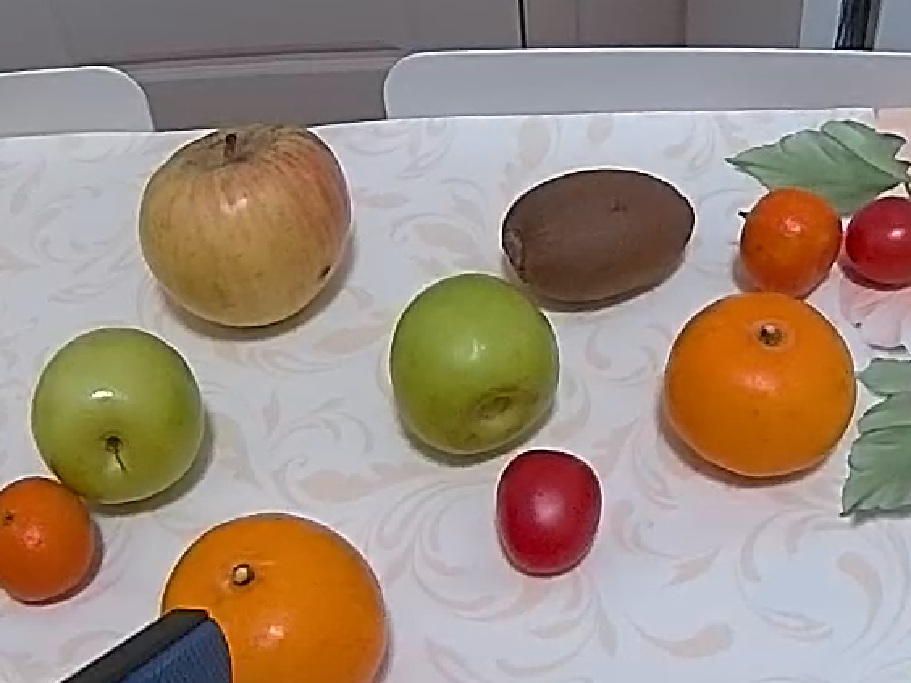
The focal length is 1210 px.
Could a parallel gripper set to 0.021 m close around the kiwi at pixel (x=587, y=236)? (yes/no) -> no
distance from camera to the kiwi at pixel (x=587, y=236)? (in m) Answer in a sentence. -> Looking through the camera, the kiwi at pixel (x=587, y=236) is about 0.405 m away.
how long the kiwi at pixel (x=587, y=236) is? (in m) Answer in a sentence. -> From one end to the other, the kiwi at pixel (x=587, y=236) is roughly 0.066 m.
